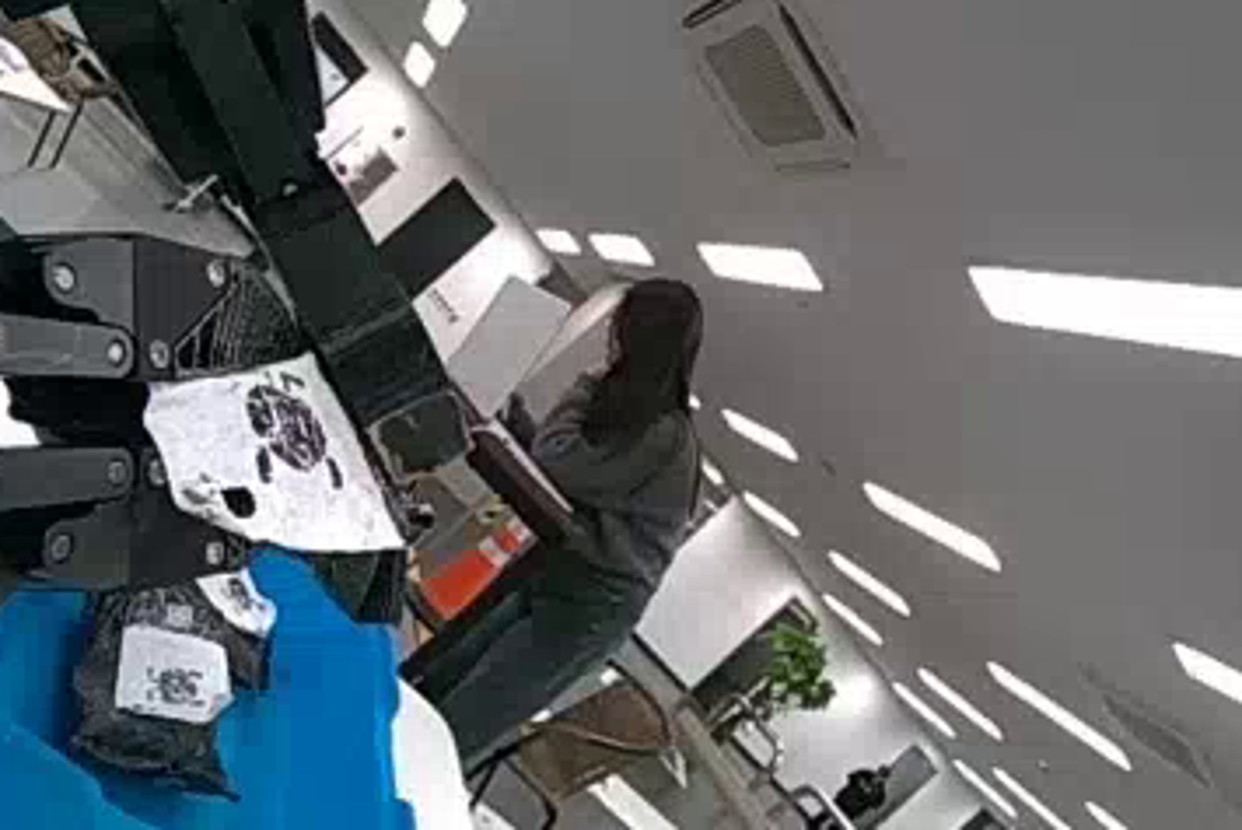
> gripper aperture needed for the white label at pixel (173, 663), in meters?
Somewhere near 0.052 m.
